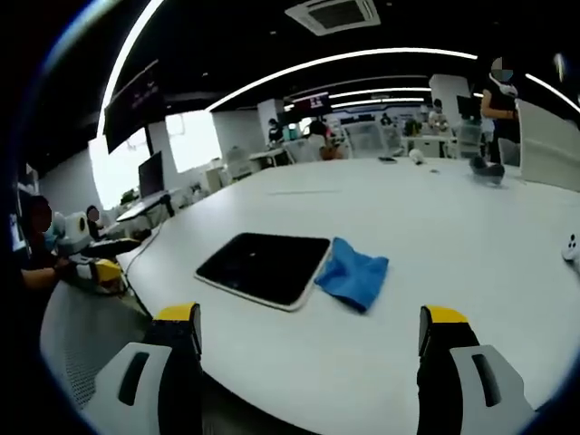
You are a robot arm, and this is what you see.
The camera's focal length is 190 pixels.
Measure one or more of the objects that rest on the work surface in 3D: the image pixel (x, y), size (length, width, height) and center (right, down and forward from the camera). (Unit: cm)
- blue cloth: [355, 278]; [8.6, 8.2, 3.0]; [7.6, 7.5, 22.8] cm

